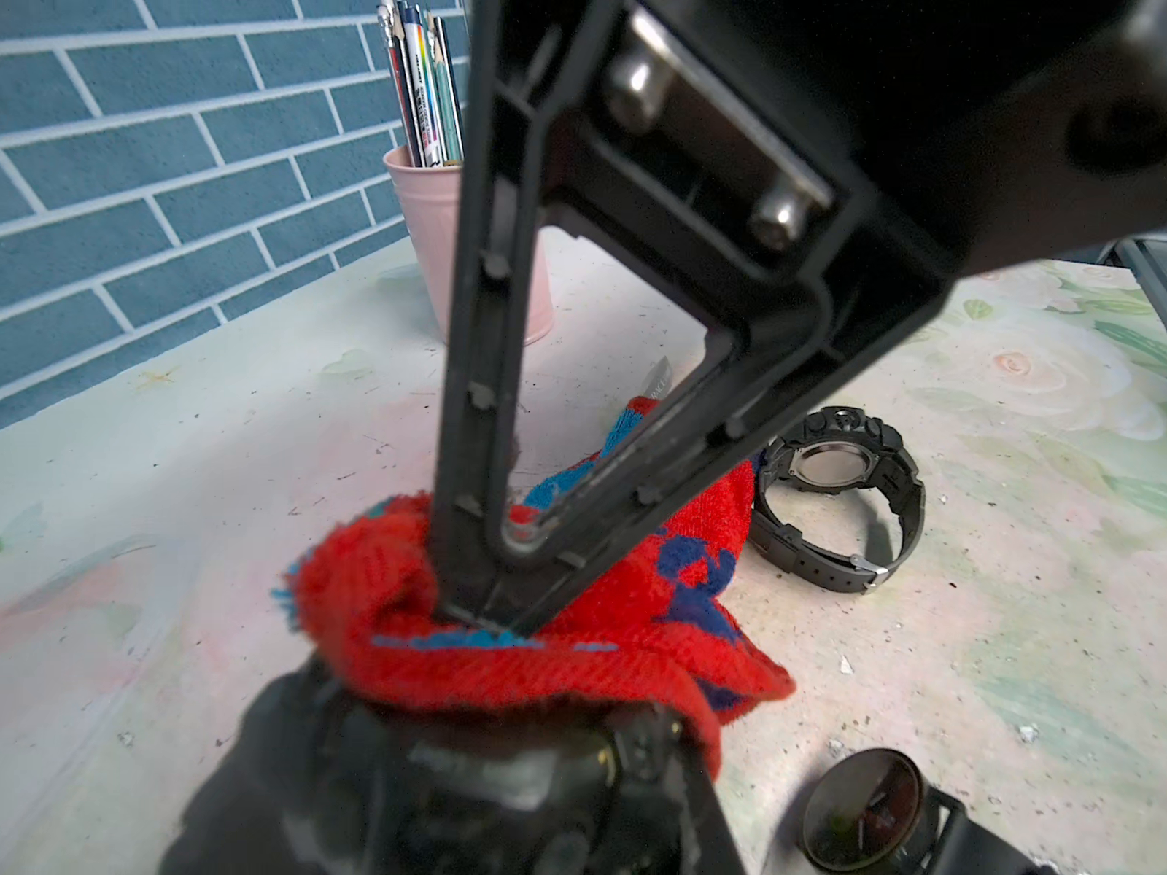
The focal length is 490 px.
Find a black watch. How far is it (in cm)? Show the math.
Position in the image: (839, 450)
Endpoints: (804, 578), (876, 418)
Apparent span = √((876 − 804)² + (578 − 418)²) = 175 px
Real span ≈ 7.3 cm
Depth = focal length × real span / apparent span = 490 × 7.3 / 175 = 20.4 cm
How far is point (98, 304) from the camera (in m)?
0.362
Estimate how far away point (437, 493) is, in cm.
6.2
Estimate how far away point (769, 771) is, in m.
0.166
